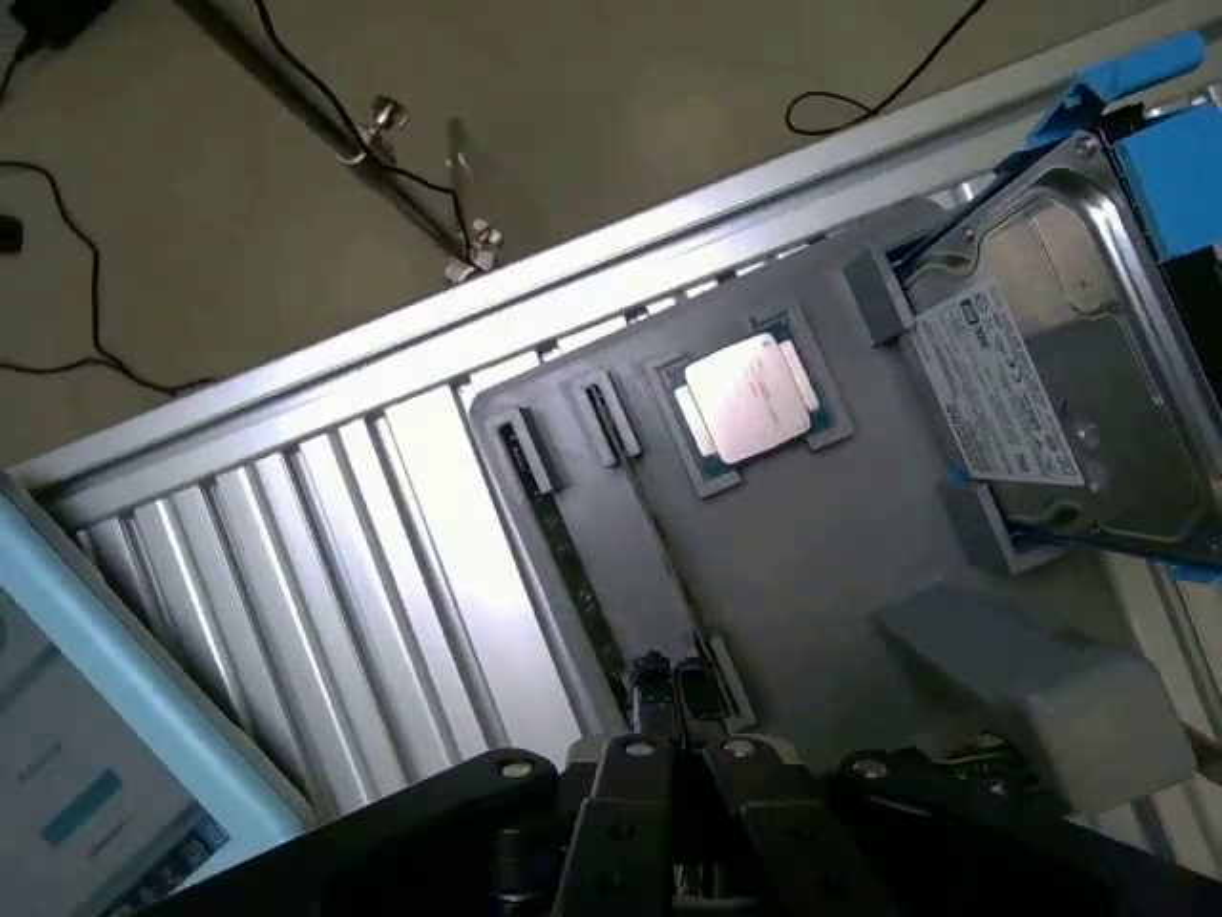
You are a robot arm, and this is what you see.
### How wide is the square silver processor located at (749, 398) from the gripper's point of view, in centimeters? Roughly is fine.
Looks like 5 centimeters.

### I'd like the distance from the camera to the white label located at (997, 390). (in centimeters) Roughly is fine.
Close to 22 centimeters.

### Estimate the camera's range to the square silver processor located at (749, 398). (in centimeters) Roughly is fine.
The camera is 29 centimeters from the square silver processor located at (749, 398).

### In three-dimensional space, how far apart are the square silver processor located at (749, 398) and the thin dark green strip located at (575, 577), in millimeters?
It comes to 96 millimeters.

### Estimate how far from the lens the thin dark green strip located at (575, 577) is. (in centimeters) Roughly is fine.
That's 29 centimeters.

